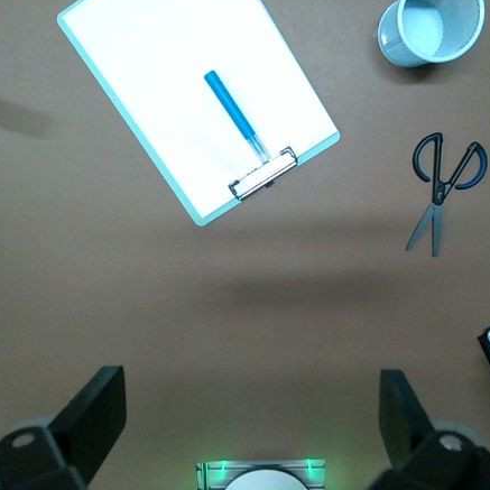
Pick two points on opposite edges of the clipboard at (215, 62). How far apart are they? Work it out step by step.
True size ≈ 22.3 cm
Opposite edges: (124, 120), (276, 25)
Size in the image = √((276 − 124)² + (120 − 25)²) = 179 px
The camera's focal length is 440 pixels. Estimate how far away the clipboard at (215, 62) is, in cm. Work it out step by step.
Distance from the camera = focal length × true size ÷ size in the image = 440 × 22.3 ÷ 179 = 54.8 cm
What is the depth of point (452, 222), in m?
0.582
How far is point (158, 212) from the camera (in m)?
0.573
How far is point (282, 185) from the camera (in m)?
0.569
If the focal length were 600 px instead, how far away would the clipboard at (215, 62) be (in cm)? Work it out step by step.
Distance from the camera = focal length × true size ÷ size in the image = 600 × 22.3 ÷ 179 = 74.7 cm
